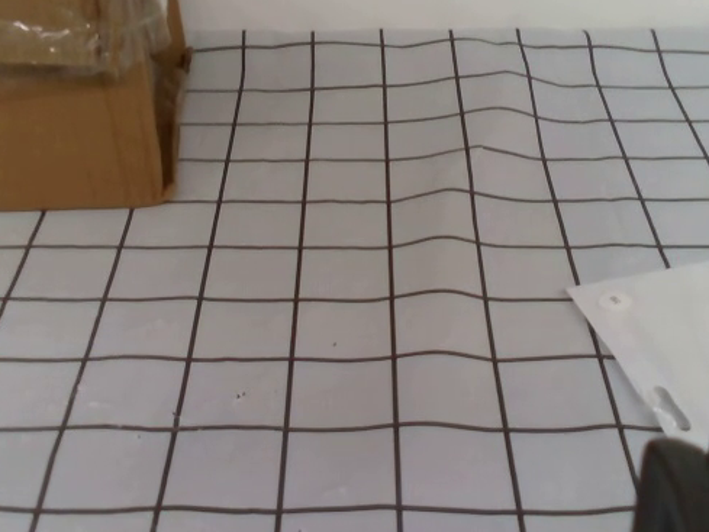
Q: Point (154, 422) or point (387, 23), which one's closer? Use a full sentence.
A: Looking at point (387, 23) and point (154, 422), what sits nearer the lens is point (154, 422).
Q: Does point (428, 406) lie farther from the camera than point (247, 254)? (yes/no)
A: no
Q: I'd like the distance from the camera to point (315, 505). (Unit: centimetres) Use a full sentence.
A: Point (315, 505) lies at roughly 36.3 cm from the camera.
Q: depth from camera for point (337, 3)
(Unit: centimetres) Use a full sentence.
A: The distance between the lens and point (337, 3) is 62.7 cm.
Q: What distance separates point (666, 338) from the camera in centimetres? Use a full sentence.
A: Along the camera's viewing axis, point (666, 338) is 43.4 cm out.
